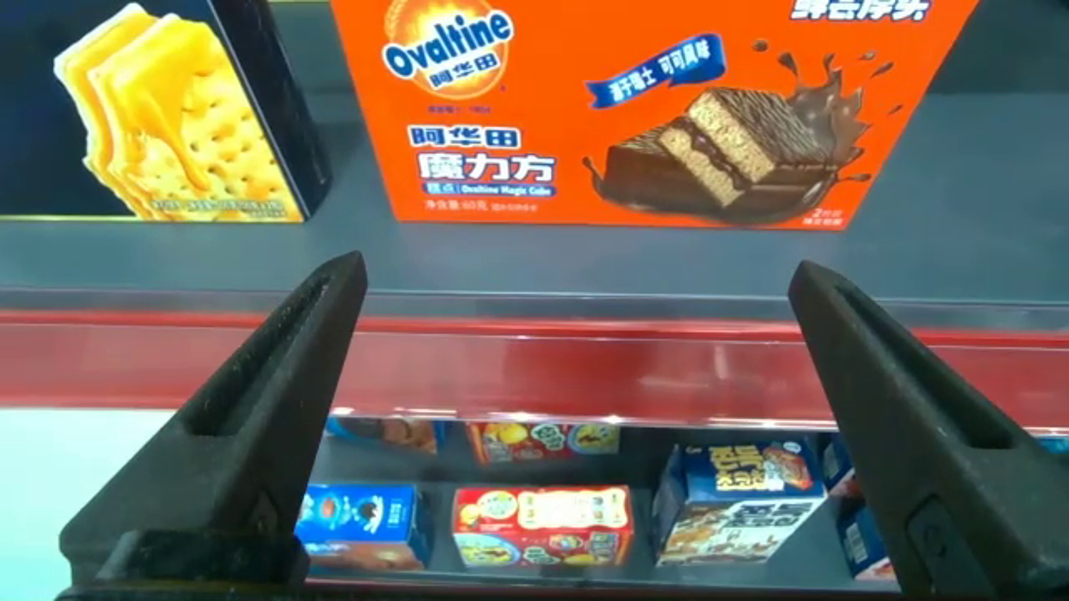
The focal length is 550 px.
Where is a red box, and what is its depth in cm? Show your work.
Position in the image: (558, 525)
Edge pixels: (453, 527), (632, 525)
Size in pixels = √((632 − 453)² + (527 − 525)²) = 179 px
Actual size ≈ 14.7 cm
Depth = focal length × actual size / size in pixels = 550 × 14.7 / 179 = 45.2 cm
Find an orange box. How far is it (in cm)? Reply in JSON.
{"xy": [695, 114], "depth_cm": 19.9}
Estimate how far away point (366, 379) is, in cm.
20.6
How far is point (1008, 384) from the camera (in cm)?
19.8
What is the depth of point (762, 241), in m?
0.24
